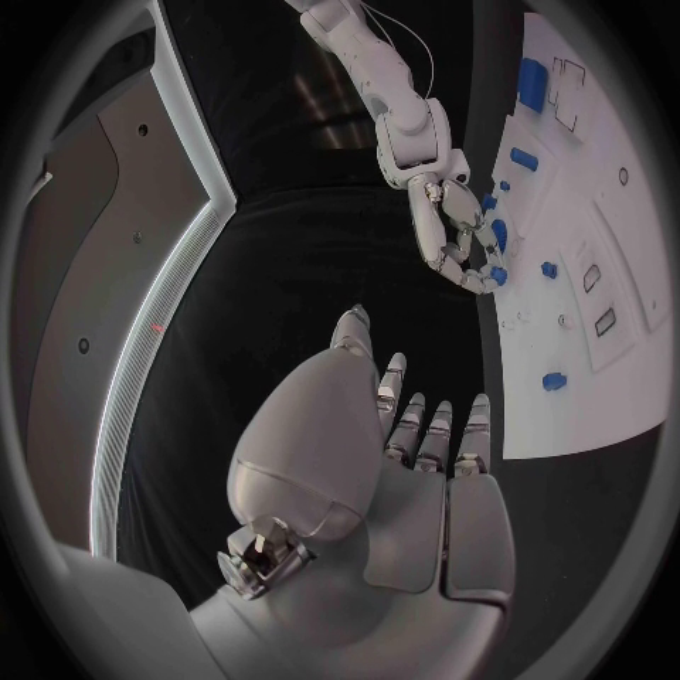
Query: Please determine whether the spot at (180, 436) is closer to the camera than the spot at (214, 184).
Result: Yep
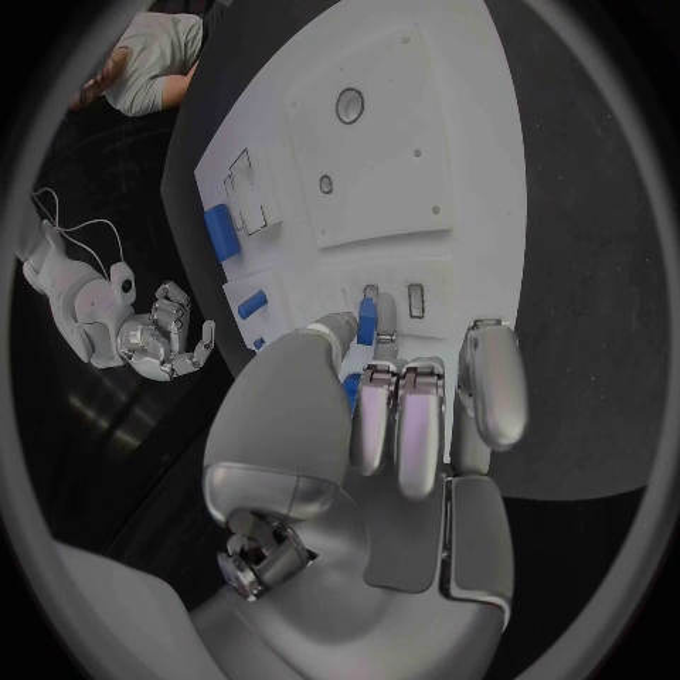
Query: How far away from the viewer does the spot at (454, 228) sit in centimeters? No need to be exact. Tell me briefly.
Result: It's about 11 cm away.
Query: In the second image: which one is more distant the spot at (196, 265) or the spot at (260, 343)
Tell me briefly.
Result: The farther one is the spot at (196, 265).
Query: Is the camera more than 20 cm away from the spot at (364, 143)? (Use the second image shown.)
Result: Nope
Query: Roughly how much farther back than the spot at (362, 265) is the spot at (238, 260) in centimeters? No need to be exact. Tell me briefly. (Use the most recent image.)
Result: The spot at (238, 260) is farther by 10 cm.
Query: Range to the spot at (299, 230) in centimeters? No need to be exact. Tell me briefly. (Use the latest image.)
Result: It's roughly 18 cm from the lens.
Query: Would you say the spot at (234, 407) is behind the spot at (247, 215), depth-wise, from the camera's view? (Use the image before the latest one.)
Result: Nope
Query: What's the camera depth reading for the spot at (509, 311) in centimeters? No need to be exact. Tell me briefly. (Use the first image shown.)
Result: Around 23 cm.
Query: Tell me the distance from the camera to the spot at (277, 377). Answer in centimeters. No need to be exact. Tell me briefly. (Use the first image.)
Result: Close to 57 cm.
